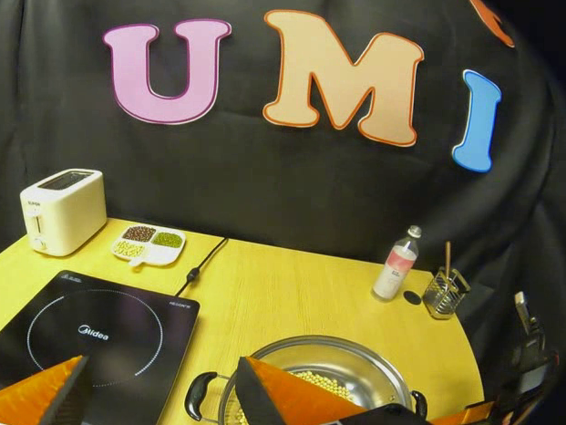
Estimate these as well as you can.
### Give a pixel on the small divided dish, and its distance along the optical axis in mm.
(149, 245), 582 millimetres

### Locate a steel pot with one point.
(356, 366)

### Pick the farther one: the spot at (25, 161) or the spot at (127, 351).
The spot at (25, 161)

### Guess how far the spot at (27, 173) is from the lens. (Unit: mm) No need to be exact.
~569 millimetres

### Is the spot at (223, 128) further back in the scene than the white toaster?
Yes

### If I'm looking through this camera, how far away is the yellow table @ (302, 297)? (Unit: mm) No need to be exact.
~553 millimetres

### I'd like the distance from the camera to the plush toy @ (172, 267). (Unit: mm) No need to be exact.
This image doesn't seem to have a plush toy in it.

